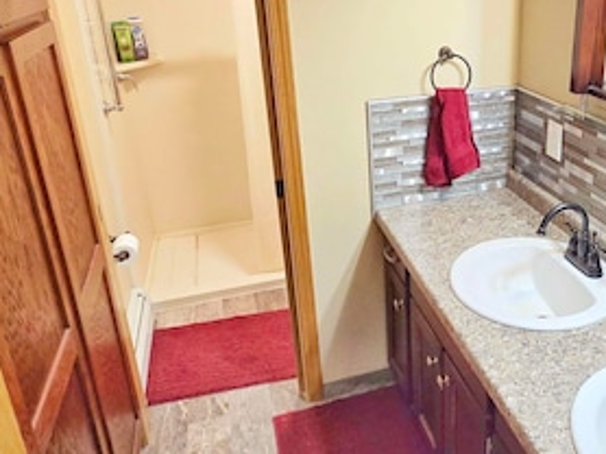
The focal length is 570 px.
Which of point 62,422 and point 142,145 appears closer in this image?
point 62,422

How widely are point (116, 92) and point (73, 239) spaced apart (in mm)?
1759

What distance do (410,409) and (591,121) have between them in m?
1.27

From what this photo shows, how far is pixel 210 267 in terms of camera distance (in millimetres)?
3482

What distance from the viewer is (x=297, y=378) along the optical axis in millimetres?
2504

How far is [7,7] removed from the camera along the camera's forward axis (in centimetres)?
132

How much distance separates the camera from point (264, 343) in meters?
2.80

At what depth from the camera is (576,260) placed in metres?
1.51

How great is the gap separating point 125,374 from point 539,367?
1468mm

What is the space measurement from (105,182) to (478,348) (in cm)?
184

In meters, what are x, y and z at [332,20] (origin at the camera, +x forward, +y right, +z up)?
(1.76, 0.10, 0.66)

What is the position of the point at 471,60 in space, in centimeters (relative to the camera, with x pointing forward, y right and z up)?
(189, 60, 59)

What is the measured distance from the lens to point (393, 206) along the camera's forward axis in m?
2.06

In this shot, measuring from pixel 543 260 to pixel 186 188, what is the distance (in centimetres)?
262

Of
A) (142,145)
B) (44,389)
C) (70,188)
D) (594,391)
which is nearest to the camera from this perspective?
(594,391)

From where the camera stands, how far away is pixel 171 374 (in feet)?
8.83

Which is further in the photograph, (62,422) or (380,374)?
(380,374)

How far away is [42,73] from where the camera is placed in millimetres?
1553

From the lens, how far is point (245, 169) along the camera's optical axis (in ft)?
12.6

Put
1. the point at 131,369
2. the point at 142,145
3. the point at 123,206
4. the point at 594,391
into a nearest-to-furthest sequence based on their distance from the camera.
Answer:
the point at 594,391 < the point at 131,369 < the point at 123,206 < the point at 142,145

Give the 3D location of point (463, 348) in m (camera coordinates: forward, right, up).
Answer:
(1.34, 0.39, -0.28)

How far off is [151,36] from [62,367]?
2.41 meters

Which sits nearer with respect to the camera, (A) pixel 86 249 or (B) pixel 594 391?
(B) pixel 594 391
